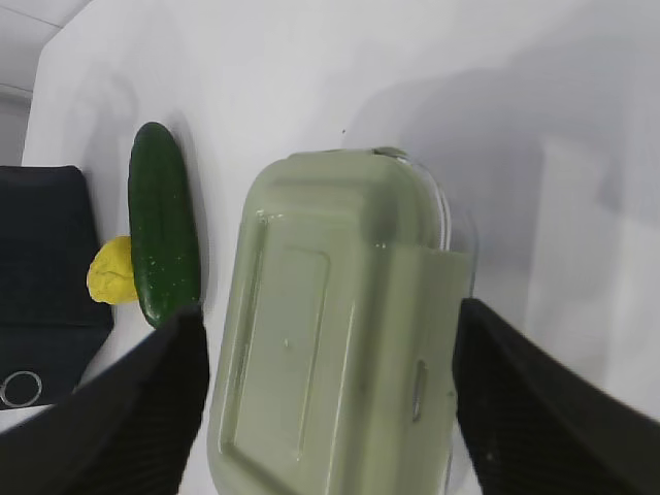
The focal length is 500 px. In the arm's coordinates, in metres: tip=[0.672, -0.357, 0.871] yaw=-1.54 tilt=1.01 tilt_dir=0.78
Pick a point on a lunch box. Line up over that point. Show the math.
Lunch box: at (340, 330)
Going straight down, the gripper lands at: (429, 338)
Offset right in the picture ≈ -0.024 m
Offset up in the picture ≈ 0.003 m
Picture right, in the arm's axes = (cos(yaw), sin(yaw)) = (cos(-1.54), sin(-1.54)) = (0.031, -1.000)
Picture up, in the arm's axes = (-sin(yaw), cos(yaw)) = (1.000, 0.031)
Move = offset right × picture right + offset up × picture up = -0.024 × (0.031, -1.000) + 0.003 × (1.000, 0.031) = (0.002, 0.024) m
Target = tip + move = (0.672, -0.357) + (0.002, 0.024) = (0.674, -0.333) m
Length of the move = √(0.002² + 0.024²) = 0.024 m
Lined up already (within 0.02 m)? 0.024 ≥ 0.02, so no
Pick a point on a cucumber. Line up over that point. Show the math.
Cucumber: at (163, 237)
Going straight down, the gripper lands at: (429, 338)
Offset right in the picture ≈ -0.232 m
Offset up in the picture ≈ 0.074 m
Picture right, in the arm's axes = (cos(yaw), sin(yaw)) = (cos(-1.54), sin(-1.54)) = (0.031, -1.000)
Picture up, in the arm's axes = (-sin(yaw), cos(yaw)) = (1.000, 0.031)
Move = offset right × picture right + offset up × picture up = -0.232 × (0.031, -1.000) + 0.074 × (1.000, 0.031) = (0.067, 0.234) m
Target = tip + move = (0.672, -0.357) + (0.067, 0.234) = (0.739, -0.123) m
Length of the move = √(0.067² + 0.234²) = 0.243 m
Lined up already (within 0.02 m)? 0.243 ≥ 0.02, so no
